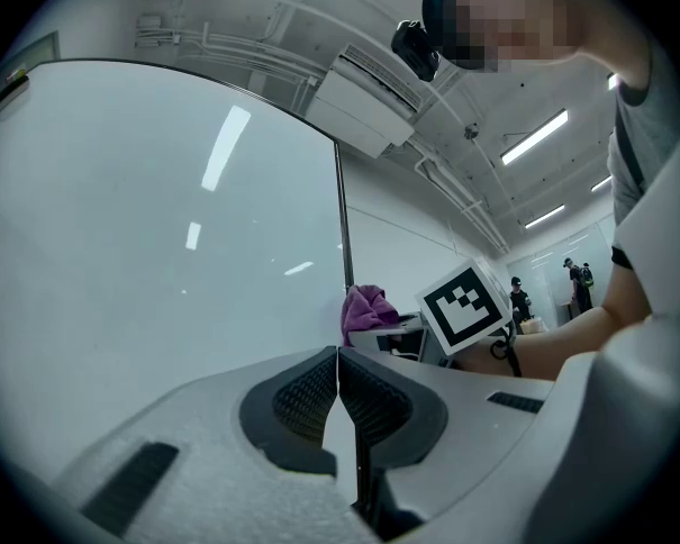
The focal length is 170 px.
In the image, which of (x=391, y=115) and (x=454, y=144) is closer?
(x=391, y=115)

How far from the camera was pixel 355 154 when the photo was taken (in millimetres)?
1773

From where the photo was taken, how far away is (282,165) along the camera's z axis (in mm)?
293

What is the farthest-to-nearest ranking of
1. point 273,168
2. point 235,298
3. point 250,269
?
point 273,168
point 250,269
point 235,298

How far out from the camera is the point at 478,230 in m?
3.462

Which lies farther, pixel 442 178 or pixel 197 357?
pixel 442 178

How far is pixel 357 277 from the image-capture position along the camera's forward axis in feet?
4.002

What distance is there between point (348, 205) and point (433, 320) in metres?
1.411

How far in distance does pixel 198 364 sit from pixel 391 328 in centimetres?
21.9

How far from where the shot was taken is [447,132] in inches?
71.79

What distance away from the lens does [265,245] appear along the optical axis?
9.06 inches

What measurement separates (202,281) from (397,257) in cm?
152.3

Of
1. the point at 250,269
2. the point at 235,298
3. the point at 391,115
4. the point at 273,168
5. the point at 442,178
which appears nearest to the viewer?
the point at 235,298

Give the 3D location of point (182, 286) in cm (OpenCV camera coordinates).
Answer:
(-17.4, 1.8, 14.8)

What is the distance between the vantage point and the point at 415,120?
1.698 metres

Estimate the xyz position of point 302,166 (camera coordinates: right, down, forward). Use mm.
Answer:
(-81, -230, 329)

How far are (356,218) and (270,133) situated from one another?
3.805 feet

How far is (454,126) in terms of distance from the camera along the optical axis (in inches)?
67.55

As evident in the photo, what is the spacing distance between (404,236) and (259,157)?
1.649 metres

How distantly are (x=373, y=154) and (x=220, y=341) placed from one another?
1.986 metres

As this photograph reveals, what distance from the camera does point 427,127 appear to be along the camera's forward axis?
180.2 cm

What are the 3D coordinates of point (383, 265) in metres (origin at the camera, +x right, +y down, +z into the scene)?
(0.365, -0.050, 1.396)
